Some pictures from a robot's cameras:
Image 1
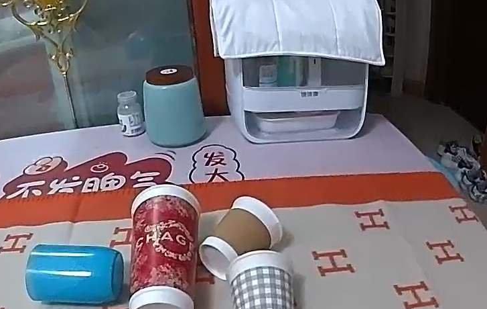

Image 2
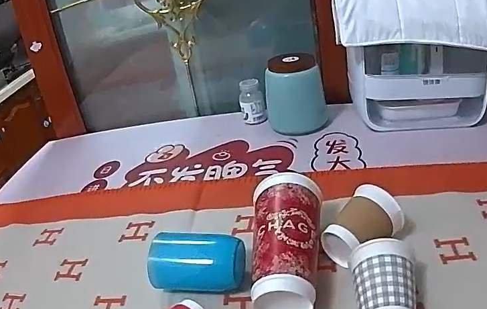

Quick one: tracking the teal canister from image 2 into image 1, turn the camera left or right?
left
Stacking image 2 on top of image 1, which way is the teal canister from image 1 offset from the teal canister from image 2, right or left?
left
